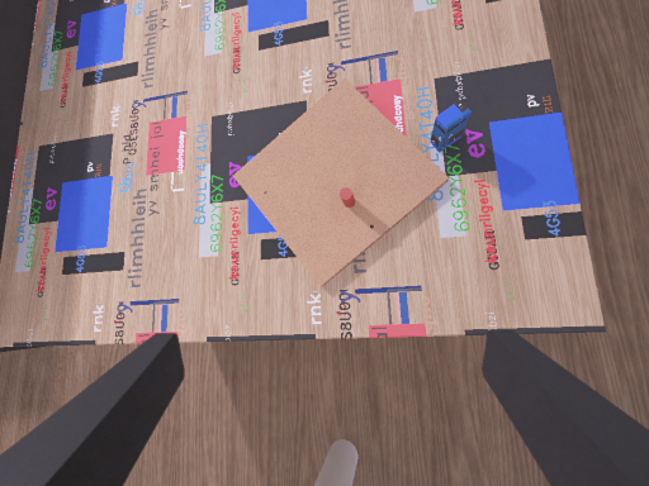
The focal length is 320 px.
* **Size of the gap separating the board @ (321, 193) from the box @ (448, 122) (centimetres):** 1.9cm
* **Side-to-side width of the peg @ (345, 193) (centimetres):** 1.6cm
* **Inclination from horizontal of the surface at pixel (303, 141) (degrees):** 0°
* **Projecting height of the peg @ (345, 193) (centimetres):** 3.5cm
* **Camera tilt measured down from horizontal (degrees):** 74°
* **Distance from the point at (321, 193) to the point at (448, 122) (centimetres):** 17.9cm
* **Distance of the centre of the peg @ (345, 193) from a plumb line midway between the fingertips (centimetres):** 15.0cm
